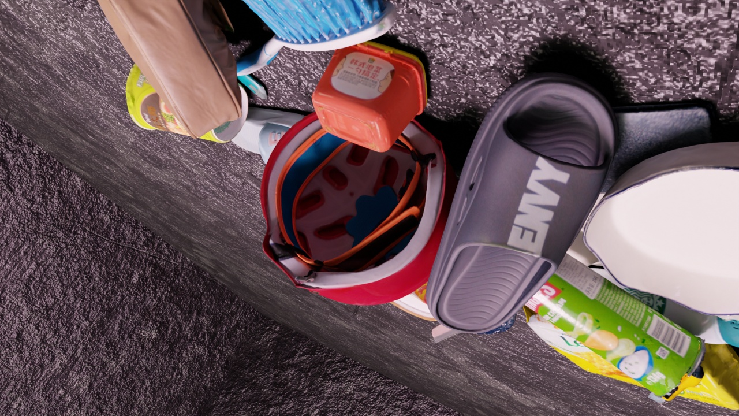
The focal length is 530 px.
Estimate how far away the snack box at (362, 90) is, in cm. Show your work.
Edge pixels: (325, 71), (421, 113)
Physical size parallel to the image plane ≈ 9.8 cm
Size in the image = √((421 − 325)² + (113 − 71)²) = 105 px
Distance from the camera = focal length × physical size / size in the image = 530 × 9.8 / 105 = 49.5 cm
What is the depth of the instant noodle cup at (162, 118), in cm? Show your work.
Edge pixels: (125, 91), (247, 115)
Physical size parallel to the image plane ≈ 16.3 cm
Size in the image = √((247 − 125)² + (115 − 91)²) = 124 px
Distance from the camera = focal length × physical size / size in the image = 530 × 16.3 / 124 = 69.7 cm
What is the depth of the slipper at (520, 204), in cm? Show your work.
Edge pixels: (569, 76), (466, 332)
Physical size parallel to the image plane ≈ 22.6 cm
Size in the image = √((569 − 466)² + (332 − 76)²) = 276 px
Distance from the camera = focal length × physical size / size in the image = 530 × 22.6 / 276 = 43.4 cm
